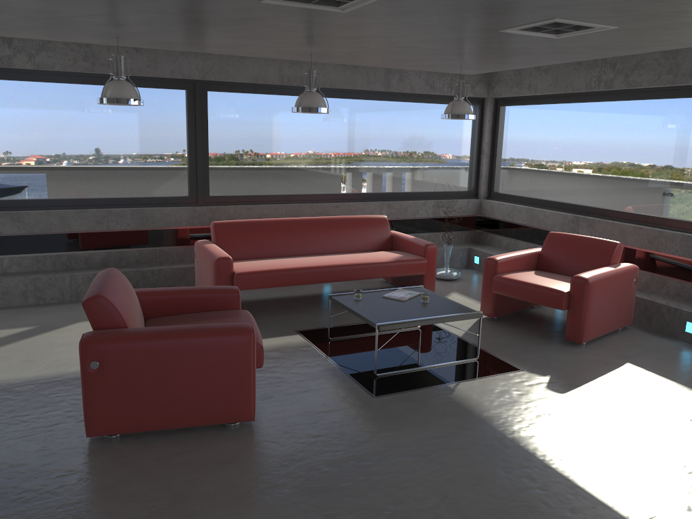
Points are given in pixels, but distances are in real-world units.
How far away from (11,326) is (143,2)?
3.58m

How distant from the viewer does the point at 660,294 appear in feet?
20.9

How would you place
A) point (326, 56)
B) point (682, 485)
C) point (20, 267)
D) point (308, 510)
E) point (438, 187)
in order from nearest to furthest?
point (308, 510) < point (682, 485) < point (326, 56) < point (20, 267) < point (438, 187)

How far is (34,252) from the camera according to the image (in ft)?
21.7

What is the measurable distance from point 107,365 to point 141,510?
0.92 metres

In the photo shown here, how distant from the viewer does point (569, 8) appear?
11.6ft

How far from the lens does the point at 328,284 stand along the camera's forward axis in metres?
7.65

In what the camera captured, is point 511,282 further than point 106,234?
No

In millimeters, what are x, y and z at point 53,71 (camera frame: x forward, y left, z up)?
(6424, 3140, 2018)

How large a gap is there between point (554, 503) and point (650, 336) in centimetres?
341

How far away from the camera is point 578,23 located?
13.2 feet

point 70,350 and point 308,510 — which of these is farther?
point 70,350

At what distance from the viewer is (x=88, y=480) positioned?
128 inches

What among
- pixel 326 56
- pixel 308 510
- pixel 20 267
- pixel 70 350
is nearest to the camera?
pixel 308 510

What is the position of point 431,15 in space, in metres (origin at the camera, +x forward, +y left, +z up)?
(3.87, -0.55, 1.57)

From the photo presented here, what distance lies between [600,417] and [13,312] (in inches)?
219

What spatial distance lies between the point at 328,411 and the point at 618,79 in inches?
203

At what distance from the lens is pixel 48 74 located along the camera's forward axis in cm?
643

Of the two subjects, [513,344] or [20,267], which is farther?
[20,267]

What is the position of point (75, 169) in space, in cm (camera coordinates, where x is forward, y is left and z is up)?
(677, 306, 102)

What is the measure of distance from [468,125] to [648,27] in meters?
4.88

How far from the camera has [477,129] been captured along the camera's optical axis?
894cm

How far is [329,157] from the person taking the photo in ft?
26.4
